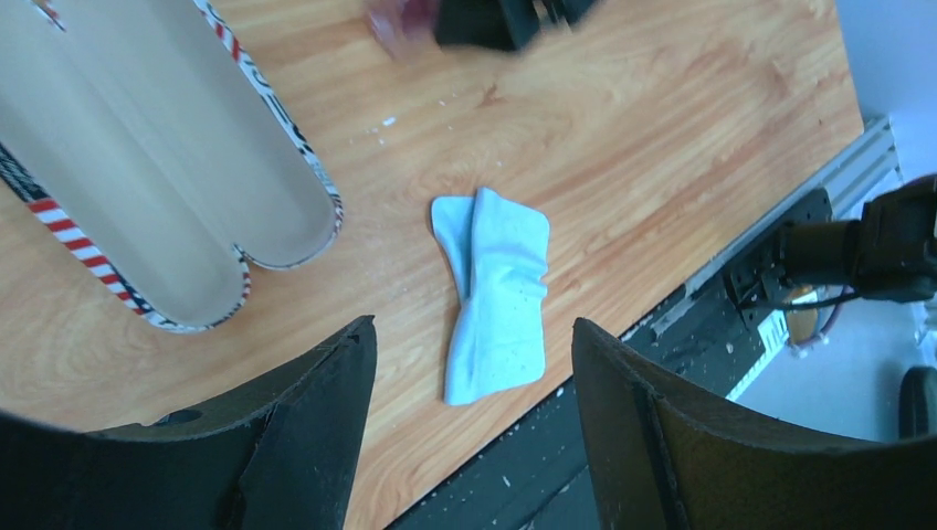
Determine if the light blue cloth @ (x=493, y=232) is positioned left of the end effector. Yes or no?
No.

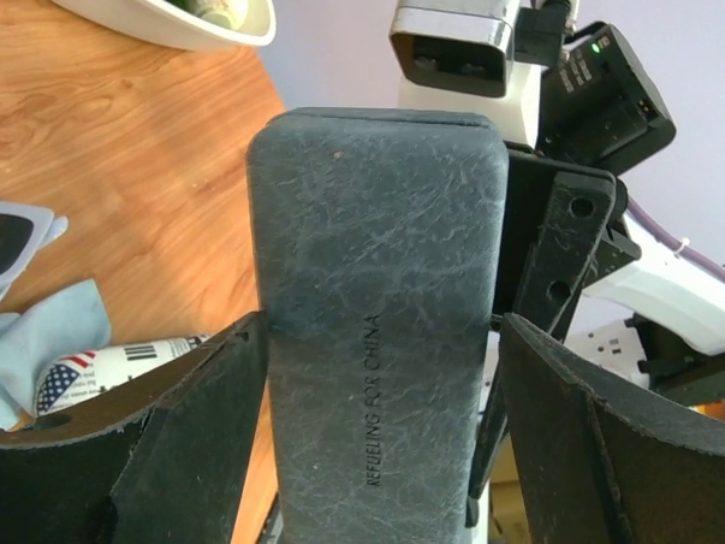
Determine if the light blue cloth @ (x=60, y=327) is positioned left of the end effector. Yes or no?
Yes.

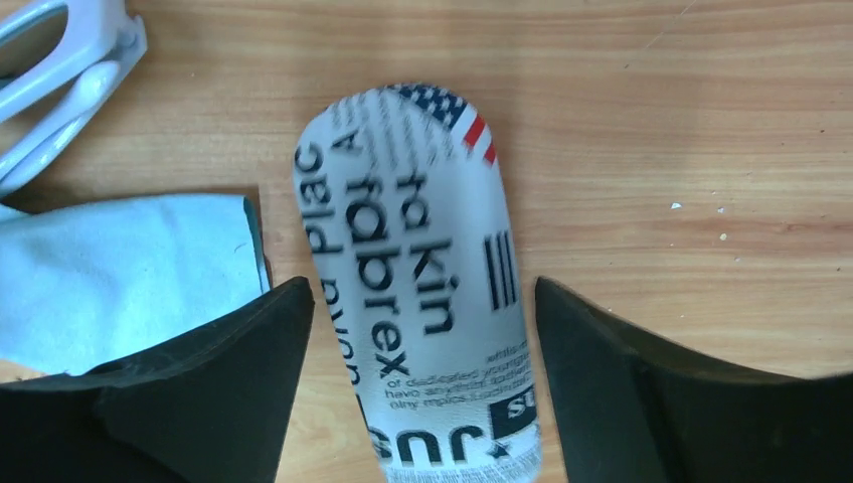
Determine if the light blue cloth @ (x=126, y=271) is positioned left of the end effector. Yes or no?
Yes.

